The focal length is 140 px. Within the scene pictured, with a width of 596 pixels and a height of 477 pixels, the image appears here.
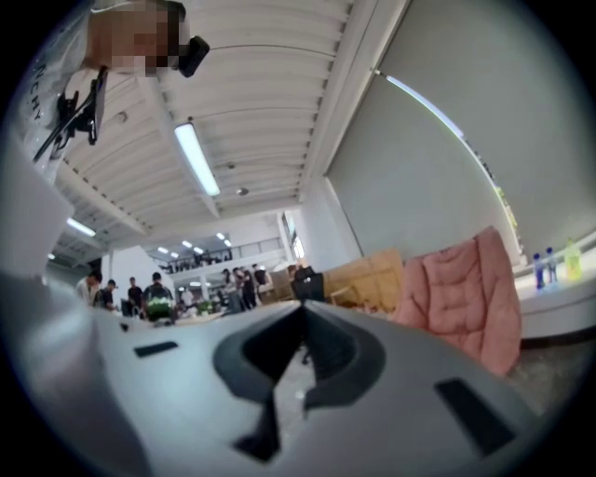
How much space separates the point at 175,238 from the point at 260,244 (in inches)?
85.98

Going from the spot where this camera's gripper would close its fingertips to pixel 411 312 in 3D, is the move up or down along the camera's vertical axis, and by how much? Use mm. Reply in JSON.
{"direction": "down", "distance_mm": 362}

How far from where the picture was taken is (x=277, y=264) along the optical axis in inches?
138.59

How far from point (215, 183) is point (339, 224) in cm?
187.6

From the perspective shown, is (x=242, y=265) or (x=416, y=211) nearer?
(x=416, y=211)

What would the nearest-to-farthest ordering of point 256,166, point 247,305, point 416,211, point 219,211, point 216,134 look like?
point 416,211 < point 216,134 < point 256,166 < point 219,211 < point 247,305

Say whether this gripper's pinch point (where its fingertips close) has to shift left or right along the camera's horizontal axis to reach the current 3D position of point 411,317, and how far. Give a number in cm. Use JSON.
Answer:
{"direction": "right", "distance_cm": 57.3}

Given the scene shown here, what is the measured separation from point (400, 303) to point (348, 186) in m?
1.590

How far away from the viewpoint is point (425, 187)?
2.898 feet

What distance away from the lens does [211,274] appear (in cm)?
320.9

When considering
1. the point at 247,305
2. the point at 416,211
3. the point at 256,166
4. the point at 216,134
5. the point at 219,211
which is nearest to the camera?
the point at 416,211

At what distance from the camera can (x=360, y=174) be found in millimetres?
1563

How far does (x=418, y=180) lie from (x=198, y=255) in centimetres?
439.3

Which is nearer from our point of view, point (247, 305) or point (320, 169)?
point (320, 169)

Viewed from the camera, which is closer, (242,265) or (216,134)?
(216,134)

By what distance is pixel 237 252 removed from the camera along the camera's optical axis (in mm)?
3363

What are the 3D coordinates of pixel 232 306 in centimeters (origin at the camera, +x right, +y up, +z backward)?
(-177.8, -181.4, -314.5)

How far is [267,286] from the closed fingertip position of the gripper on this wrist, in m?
3.732

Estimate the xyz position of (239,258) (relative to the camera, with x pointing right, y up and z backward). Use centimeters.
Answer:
(-157.8, -59.6, -336.0)

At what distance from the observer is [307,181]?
8.556 ft

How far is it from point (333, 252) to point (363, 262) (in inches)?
30.91

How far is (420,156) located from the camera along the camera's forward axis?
83.7 centimetres

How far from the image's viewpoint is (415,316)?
562mm

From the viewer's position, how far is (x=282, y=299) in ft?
10.067

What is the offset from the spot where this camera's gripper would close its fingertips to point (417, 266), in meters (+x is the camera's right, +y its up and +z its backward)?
(0.757, -0.154, -0.643)

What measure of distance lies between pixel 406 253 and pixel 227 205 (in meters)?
3.154

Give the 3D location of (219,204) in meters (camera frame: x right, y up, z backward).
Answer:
(-1.707, 0.631, -2.619)
